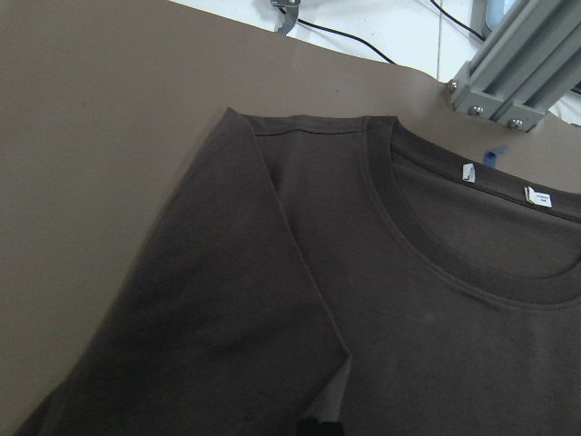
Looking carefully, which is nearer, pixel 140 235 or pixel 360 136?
pixel 140 235

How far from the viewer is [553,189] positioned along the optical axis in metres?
0.311

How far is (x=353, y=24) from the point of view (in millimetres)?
511

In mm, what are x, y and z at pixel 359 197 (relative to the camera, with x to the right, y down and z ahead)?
(45, -15, 276)

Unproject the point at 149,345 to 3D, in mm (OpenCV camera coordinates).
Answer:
(-71, 63, 212)

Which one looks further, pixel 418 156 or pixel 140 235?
pixel 418 156

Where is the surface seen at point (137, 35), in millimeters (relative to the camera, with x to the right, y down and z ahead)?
(-109, -131, 299)

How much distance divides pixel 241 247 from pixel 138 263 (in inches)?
2.25

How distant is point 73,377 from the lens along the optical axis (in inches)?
7.84

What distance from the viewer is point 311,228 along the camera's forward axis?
259mm

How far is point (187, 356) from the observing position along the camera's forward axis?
213mm

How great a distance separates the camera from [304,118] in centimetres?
29.6

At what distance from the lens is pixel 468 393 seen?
0.233m

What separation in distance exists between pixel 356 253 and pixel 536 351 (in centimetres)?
12.2

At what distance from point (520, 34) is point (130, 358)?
293 millimetres

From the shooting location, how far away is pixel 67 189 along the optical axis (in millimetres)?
240

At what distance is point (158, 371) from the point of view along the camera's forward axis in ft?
0.681

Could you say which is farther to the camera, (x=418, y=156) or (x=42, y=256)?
(x=418, y=156)

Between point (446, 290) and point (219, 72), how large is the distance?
21.2 cm

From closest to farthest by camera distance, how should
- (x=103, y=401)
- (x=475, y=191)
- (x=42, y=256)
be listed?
(x=103, y=401) < (x=42, y=256) < (x=475, y=191)

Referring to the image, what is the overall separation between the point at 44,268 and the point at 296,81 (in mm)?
205

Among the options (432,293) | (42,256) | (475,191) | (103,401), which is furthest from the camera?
(475,191)

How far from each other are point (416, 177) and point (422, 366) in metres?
0.125
